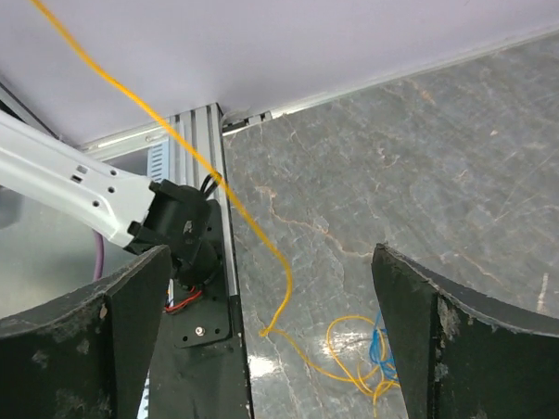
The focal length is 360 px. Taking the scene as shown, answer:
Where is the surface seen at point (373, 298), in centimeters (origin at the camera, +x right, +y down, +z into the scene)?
(10.5, 9.9, 40.7)

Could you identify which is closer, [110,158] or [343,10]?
[343,10]

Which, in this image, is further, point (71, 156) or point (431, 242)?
point (431, 242)

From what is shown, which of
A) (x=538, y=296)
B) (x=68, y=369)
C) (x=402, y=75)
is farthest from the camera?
(x=402, y=75)

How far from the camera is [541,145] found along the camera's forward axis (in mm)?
459

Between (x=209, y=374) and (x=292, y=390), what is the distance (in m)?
0.094

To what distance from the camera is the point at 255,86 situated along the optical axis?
634 mm

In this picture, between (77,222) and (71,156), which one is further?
(77,222)

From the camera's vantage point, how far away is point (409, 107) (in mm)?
541

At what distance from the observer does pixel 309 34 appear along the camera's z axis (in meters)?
0.571

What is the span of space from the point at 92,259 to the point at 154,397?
0.753 feet

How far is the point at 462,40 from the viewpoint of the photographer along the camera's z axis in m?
0.621

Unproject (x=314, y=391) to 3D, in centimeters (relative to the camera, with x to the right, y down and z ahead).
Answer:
(3.6, 18.7, 37.0)

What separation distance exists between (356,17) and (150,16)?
307 mm

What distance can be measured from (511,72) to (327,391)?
0.512 m

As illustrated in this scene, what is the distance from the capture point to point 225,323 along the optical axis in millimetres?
418

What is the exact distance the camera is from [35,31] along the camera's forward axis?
1.634ft

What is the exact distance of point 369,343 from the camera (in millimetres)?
383

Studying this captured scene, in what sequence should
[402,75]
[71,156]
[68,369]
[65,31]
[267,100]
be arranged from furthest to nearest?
1. [267,100]
2. [402,75]
3. [65,31]
4. [71,156]
5. [68,369]

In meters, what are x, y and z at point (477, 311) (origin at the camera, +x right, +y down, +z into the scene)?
(0.045, 0.023, 0.081)

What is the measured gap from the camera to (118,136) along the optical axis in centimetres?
65.6

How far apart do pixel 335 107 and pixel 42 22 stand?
0.434m

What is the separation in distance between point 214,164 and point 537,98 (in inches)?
18.47
